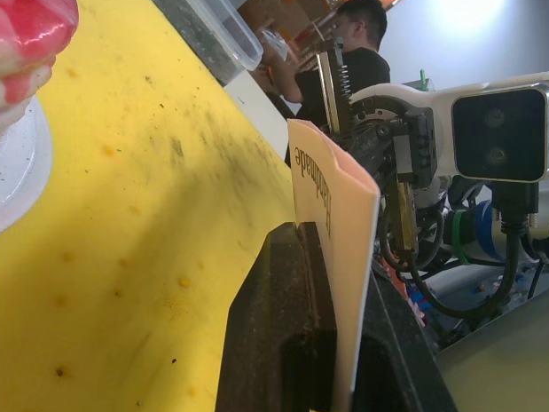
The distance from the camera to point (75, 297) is 12.7 cm.
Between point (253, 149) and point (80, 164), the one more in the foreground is point (80, 164).
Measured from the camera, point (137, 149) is 20.6 cm away.
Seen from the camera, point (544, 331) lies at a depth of 20.3 cm.
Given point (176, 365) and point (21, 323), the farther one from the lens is point (176, 365).
